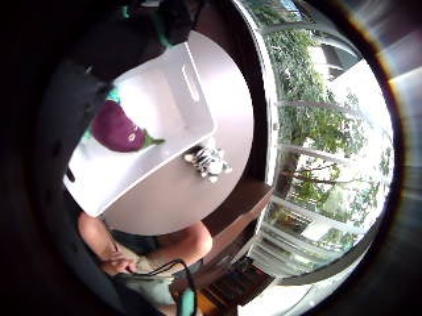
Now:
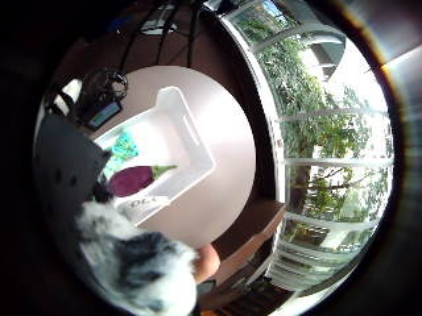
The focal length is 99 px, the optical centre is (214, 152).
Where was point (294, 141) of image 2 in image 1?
[288, 129]
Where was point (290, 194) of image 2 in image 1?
[277, 179]
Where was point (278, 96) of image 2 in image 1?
[281, 81]
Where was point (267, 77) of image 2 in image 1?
[272, 60]
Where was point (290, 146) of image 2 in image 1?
[284, 133]
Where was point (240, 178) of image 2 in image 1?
[235, 153]
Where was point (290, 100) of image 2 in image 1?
[292, 88]
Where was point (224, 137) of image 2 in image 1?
[224, 106]
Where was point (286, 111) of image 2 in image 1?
[286, 97]
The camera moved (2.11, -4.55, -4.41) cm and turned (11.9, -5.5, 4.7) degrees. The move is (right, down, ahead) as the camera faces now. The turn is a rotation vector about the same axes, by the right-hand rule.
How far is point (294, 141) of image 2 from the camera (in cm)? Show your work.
Match in image 1: (288, 129)
Lens distortion: too large to triangulate
Depth ≈ 120.4 cm
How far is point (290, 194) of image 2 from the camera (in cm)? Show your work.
Match in image 1: (277, 179)
Lens distortion: too large to triangulate
Depth ≈ 146.0 cm
